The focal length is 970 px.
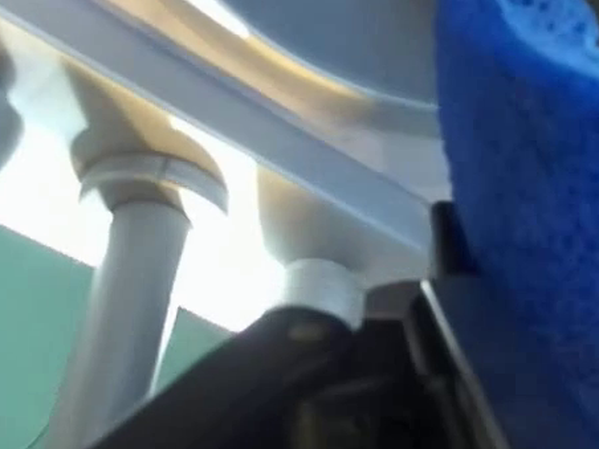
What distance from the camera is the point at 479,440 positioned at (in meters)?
0.094

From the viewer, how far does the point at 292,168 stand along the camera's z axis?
0.226 meters

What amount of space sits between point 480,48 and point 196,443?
60 mm

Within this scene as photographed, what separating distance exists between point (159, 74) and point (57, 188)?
0.150ft

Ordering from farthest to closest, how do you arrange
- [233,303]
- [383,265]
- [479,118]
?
1. [233,303]
2. [383,265]
3. [479,118]

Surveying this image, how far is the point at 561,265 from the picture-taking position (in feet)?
0.402

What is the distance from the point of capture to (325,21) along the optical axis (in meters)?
0.213

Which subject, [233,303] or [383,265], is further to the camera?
[233,303]

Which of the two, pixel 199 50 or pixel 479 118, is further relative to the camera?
pixel 199 50

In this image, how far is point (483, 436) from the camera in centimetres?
9.4

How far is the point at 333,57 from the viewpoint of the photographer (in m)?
0.215

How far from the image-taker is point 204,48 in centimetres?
21.3

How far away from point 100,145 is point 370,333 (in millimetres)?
114

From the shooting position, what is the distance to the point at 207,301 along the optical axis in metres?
0.277

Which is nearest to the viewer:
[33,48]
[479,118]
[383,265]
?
[479,118]

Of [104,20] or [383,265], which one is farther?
[383,265]

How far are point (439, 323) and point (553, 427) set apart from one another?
26 mm

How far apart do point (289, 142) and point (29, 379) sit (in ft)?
4.700

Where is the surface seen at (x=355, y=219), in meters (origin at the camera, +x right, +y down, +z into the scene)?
(0.014, -0.001, 0.236)

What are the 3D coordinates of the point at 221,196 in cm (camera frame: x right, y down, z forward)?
(-1.8, -0.7, 22.9)

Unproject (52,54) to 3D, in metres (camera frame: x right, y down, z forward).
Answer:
(-0.051, -0.035, 0.201)

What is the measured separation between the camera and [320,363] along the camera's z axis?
12.3 centimetres
